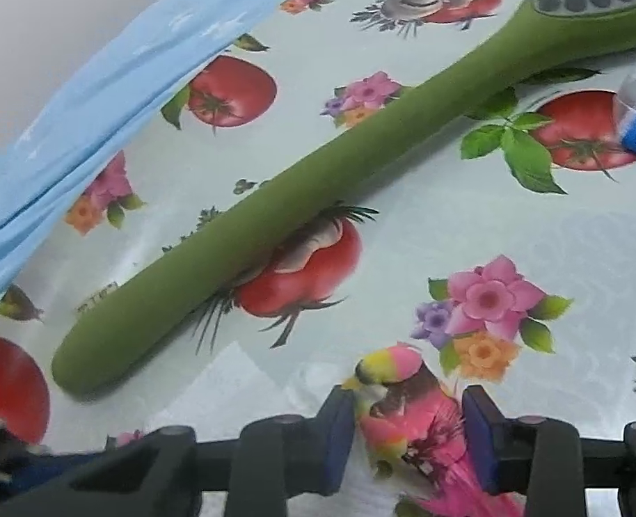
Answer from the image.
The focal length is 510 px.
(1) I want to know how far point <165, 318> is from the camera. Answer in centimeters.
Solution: ~24.8 cm
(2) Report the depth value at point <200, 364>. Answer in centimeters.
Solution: ~23.9 cm
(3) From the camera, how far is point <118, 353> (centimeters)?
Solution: ~24.4 cm
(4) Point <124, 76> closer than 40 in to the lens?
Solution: Yes
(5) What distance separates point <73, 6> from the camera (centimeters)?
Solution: ~111.0 cm
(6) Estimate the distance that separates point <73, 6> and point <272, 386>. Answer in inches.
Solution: ~51.0 in
